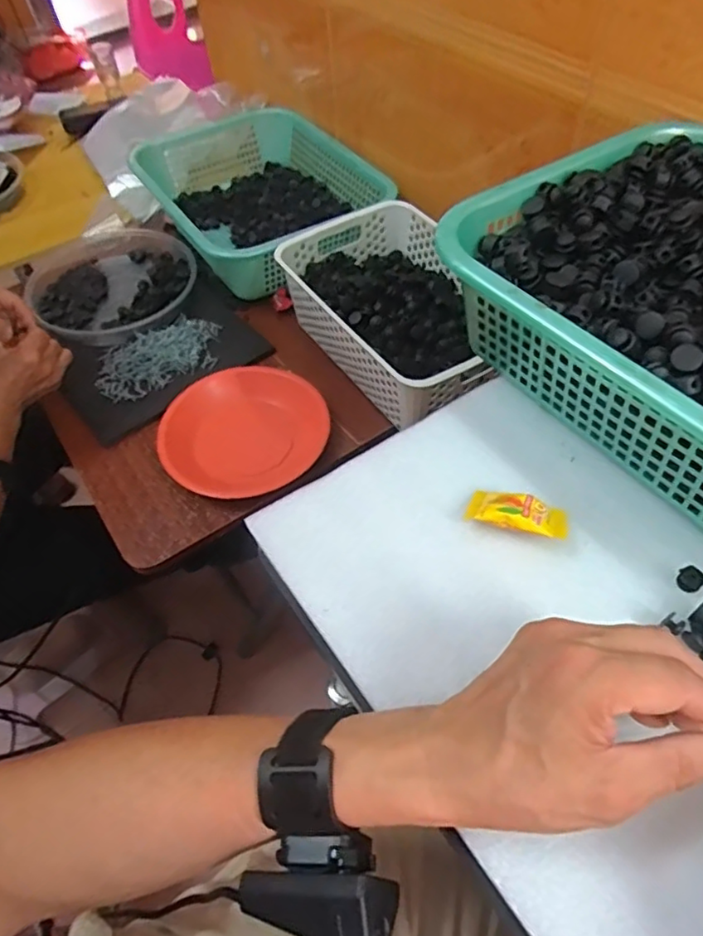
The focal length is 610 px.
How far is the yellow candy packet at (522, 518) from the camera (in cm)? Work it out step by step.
Edges: (468, 502), (568, 522)
Actual size ~ 6.4 cm
Apparent size = sqrt((568 - 468)**2 + (522 - 502)**2) = 102 px
Depth = focal length * actual size / apparent size = 610 * 6.4 / 102 = 38.3 cm
